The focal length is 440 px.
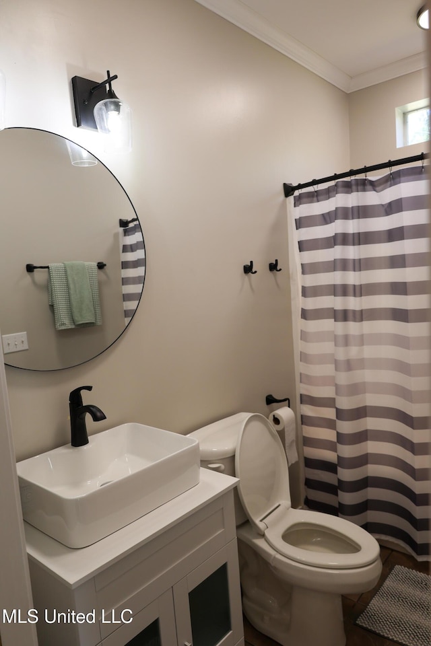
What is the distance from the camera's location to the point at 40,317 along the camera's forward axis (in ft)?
4.79

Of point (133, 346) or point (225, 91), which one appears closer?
point (133, 346)

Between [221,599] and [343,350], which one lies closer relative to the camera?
[221,599]

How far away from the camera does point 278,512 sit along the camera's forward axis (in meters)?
1.92

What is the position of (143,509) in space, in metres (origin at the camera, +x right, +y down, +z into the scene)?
(-0.21, 0.56, 1.31)

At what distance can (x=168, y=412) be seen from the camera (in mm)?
1883

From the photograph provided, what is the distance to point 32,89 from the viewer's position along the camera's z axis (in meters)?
1.42

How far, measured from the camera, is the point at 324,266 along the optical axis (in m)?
2.36

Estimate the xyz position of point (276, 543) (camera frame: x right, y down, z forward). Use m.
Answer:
(0.24, 0.87, 1.72)

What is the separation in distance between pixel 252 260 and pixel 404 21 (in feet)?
5.14

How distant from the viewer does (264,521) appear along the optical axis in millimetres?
1844

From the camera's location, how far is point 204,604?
1434mm

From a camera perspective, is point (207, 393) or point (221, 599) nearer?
point (221, 599)

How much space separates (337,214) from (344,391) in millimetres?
923

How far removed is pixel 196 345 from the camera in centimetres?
201

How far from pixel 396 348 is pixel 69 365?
1.56 metres

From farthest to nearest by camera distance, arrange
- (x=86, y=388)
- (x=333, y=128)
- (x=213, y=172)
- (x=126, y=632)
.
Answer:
(x=333, y=128) → (x=213, y=172) → (x=86, y=388) → (x=126, y=632)

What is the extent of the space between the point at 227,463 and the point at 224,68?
1.84 metres

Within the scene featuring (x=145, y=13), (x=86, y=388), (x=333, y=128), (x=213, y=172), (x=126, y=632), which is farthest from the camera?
(x=333, y=128)

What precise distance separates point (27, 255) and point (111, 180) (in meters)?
0.44

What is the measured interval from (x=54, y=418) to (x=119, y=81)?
1.29 meters

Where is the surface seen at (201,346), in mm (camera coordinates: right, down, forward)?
(-64, 111, 2039)

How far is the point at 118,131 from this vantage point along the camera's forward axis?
155 centimetres
